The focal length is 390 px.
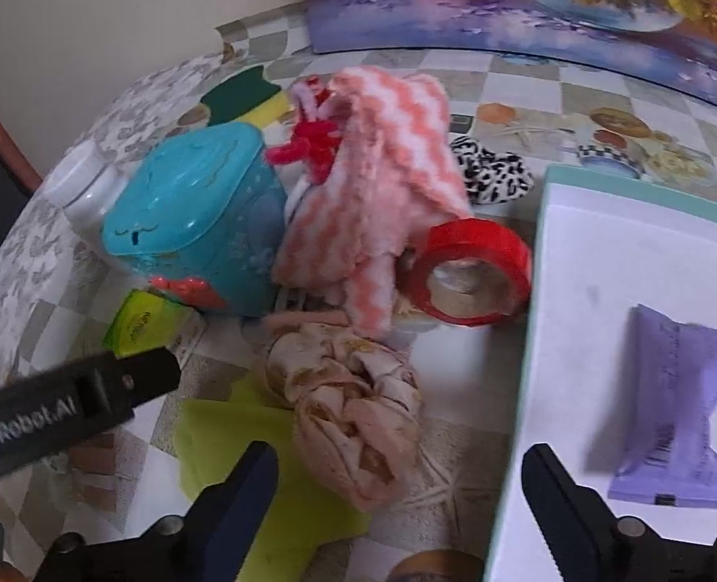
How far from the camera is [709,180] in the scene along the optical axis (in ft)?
0.640

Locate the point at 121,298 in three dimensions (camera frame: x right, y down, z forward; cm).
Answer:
(-18.4, 0.0, 26.4)

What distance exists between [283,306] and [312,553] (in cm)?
13.1

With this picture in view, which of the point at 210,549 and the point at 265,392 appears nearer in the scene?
the point at 210,549

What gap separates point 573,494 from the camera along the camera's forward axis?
2.78 inches

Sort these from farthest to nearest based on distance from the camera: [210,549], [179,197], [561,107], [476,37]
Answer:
1. [476,37]
2. [561,107]
3. [179,197]
4. [210,549]

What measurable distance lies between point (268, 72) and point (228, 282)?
0.353 metres

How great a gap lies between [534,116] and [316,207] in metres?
0.195

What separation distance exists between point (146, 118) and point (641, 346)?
0.597 meters

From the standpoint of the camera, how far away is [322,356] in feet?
0.532

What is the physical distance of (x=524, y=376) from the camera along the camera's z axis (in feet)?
0.440

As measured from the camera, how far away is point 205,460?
15.7cm

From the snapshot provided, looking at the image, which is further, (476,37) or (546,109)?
(476,37)

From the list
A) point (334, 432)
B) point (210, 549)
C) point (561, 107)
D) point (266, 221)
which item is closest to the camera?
point (210, 549)

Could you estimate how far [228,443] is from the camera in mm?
157

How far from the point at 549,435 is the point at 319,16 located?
18.12 inches

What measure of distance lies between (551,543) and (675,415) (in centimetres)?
8.4

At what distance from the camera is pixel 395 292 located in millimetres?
204

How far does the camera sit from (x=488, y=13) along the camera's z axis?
304 millimetres

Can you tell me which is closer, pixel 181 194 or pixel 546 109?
pixel 181 194

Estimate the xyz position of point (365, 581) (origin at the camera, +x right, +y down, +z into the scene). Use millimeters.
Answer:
(0, 123, 134)

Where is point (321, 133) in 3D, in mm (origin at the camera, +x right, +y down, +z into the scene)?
(-20, -80, 186)

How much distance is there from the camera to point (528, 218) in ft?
0.692
